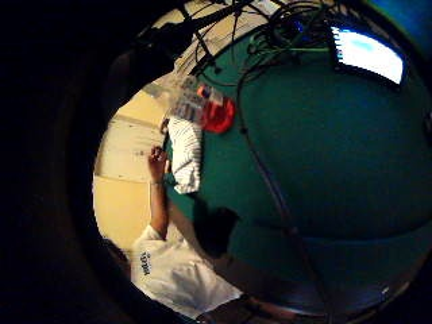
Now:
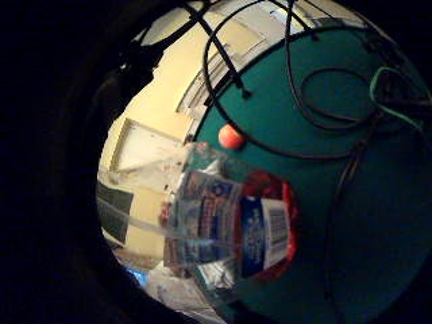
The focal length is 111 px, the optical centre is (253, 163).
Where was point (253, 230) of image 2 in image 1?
[205, 93]
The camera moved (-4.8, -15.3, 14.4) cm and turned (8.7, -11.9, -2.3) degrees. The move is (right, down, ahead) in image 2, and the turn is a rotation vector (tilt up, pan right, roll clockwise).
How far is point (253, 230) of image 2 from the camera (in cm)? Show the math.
Match in image 1: (205, 93)
Lens distortion: too large to triangulate
Estimated depth ≈ 6.3 cm
